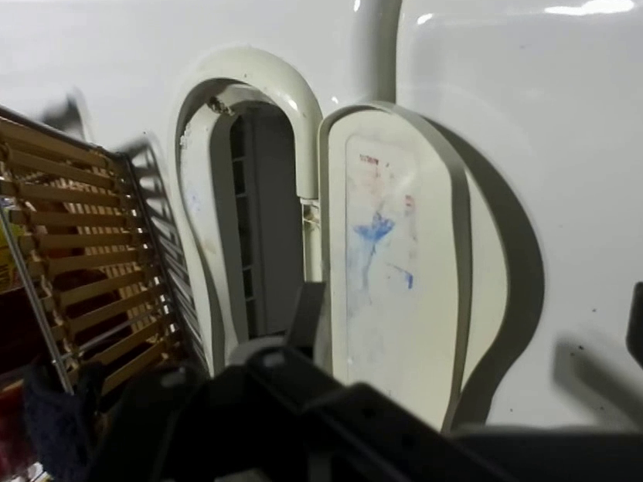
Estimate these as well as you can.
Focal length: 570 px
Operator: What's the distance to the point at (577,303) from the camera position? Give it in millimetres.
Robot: 222 millimetres.
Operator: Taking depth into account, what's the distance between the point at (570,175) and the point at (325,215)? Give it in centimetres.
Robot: 12.8 centimetres.
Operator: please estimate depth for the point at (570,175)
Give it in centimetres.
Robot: 20.9 centimetres.
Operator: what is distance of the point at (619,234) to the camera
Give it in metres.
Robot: 0.202 metres.
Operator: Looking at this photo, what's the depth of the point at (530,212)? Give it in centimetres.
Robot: 22.5 centimetres.
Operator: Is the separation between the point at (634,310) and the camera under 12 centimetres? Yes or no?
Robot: No.
